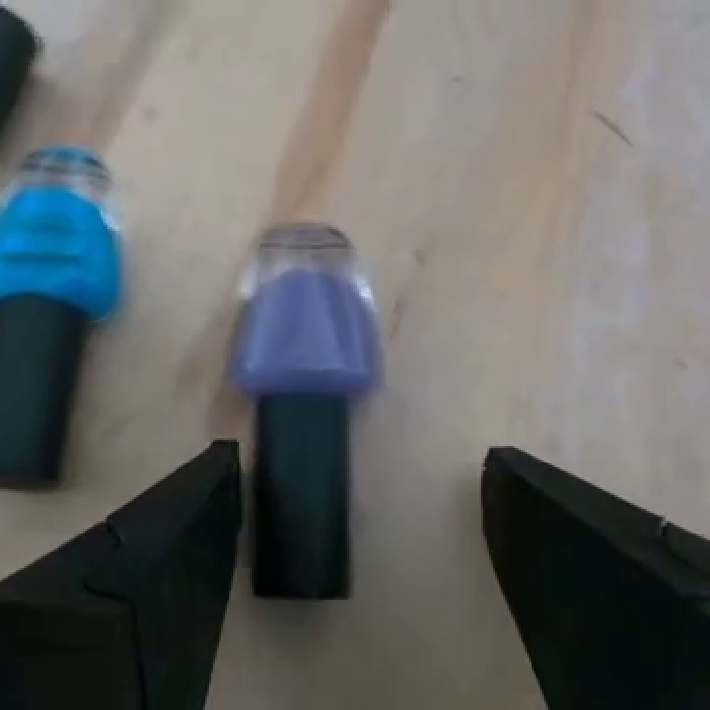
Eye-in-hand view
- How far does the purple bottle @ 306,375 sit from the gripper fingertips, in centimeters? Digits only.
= 2.0
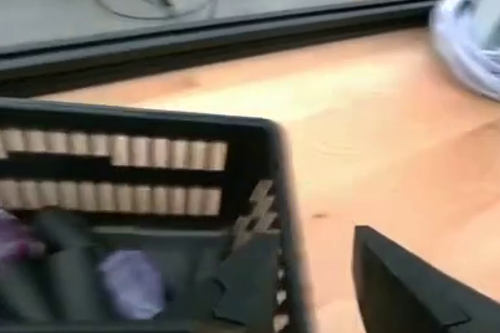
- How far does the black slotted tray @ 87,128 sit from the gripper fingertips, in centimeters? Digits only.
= 8.5
